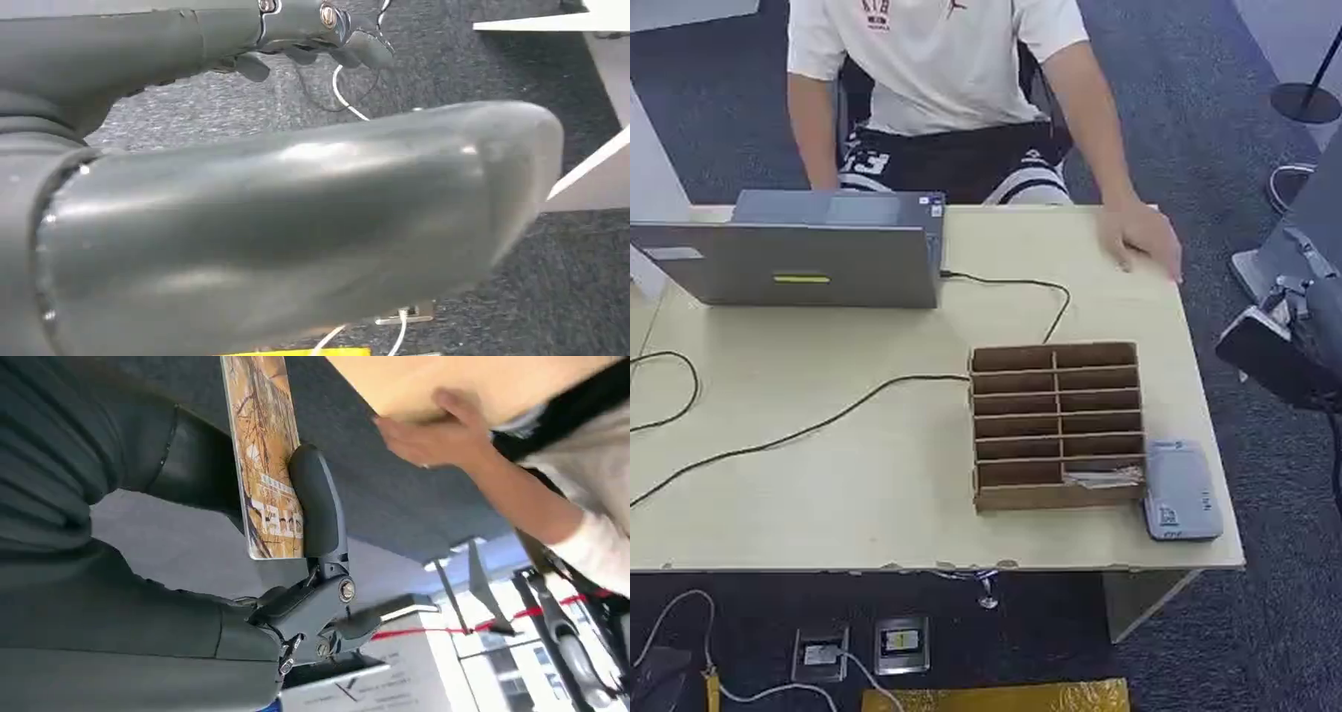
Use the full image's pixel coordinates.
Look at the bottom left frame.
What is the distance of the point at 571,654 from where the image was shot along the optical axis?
1.419 meters

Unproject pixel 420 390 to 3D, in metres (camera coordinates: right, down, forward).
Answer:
(0.130, -0.181, 0.396)

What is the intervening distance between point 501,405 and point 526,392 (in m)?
0.034

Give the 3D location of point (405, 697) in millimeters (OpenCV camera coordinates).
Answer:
(1328, 2384, 4689)

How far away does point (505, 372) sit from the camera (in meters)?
0.398

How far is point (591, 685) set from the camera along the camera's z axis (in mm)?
1357

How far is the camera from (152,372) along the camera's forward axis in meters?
1.091

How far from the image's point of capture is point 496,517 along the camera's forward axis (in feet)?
9.385

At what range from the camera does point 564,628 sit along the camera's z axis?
57.24 inches

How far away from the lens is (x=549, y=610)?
4.943ft

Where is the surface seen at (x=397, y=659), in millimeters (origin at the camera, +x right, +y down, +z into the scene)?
(1260, 1912, 4950)

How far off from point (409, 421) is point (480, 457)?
0.110 metres

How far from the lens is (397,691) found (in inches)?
187.50

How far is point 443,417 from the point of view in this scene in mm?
441

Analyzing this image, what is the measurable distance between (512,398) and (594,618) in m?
1.581
